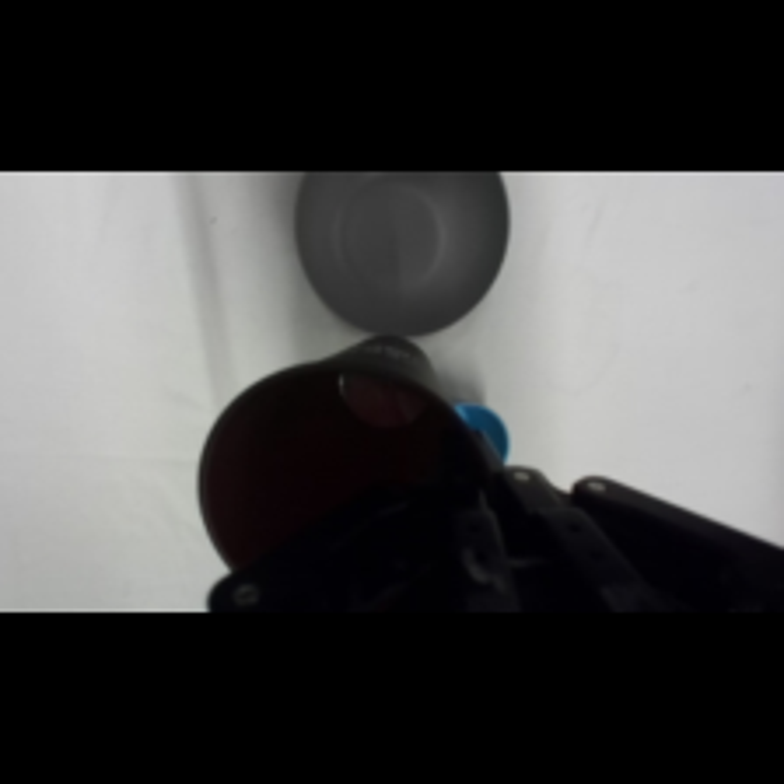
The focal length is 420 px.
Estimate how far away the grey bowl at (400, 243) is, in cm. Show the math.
Actual size ≈ 17.4 cm
Edge pixels: (299, 253), (502, 253)
Size in the image = 502 - 299 = 203 px
Distance from the camera = focal length · actual size / size in the image = 420 · 17.4 / 203 = 36.0 cm
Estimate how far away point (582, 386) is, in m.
0.454
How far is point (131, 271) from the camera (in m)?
0.381
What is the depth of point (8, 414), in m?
0.393
